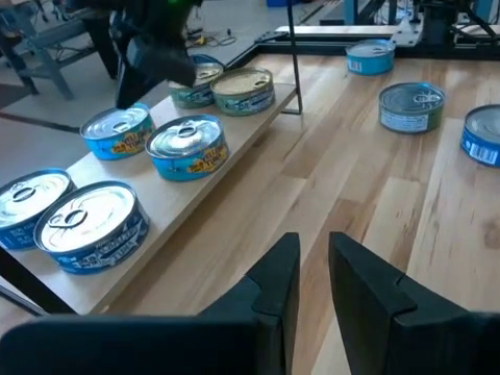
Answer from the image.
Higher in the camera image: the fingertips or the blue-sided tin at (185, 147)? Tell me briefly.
In the camera image, the blue-sided tin at (185, 147) appears higher than the fingertips.
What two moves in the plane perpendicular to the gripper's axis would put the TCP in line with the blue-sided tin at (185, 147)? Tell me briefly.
Shift 0.115m left and 0.022m down.
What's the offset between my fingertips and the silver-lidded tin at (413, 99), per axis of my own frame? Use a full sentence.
Expressed in the hand's own frame, the displacement to the silver-lidded tin at (413, 99) is 0.157m right, 0.017m up and 0.367m forward.
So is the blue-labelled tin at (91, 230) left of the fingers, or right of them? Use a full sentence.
For alignment with the blue-labelled tin at (91, 230), the direction of travel is left.
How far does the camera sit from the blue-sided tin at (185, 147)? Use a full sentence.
The distance from the camera to the blue-sided tin at (185, 147) is 0.350m.
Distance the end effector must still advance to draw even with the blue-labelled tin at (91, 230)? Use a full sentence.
In the gripper's forward direction, the gap from the tips to the blue-labelled tin at (91, 230) measures 0.149m.
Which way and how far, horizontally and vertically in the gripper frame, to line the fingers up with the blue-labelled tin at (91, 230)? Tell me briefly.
Move 0.170m left and 0.069m down.
